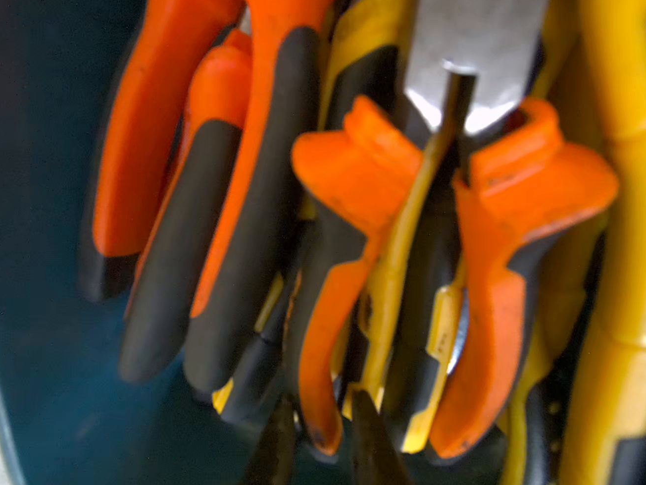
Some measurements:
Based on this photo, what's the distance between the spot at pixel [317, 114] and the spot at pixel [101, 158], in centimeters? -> The distance separating the spot at pixel [317, 114] and the spot at pixel [101, 158] is roughly 5.7 centimeters.
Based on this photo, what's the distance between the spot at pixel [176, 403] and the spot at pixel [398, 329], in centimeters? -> The distance separating the spot at pixel [176, 403] and the spot at pixel [398, 329] is roughly 10.5 centimeters.
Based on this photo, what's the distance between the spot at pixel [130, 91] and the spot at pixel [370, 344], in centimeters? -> The distance separating the spot at pixel [130, 91] and the spot at pixel [370, 344] is roughly 8.0 centimeters.
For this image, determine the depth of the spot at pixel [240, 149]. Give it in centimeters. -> From the lens, the spot at pixel [240, 149] is about 6.5 centimeters away.
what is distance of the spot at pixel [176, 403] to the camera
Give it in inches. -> From the lens, the spot at pixel [176, 403] is about 5.4 inches away.
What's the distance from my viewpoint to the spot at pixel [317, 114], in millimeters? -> The spot at pixel [317, 114] appears at a camera distance of 64 millimeters.
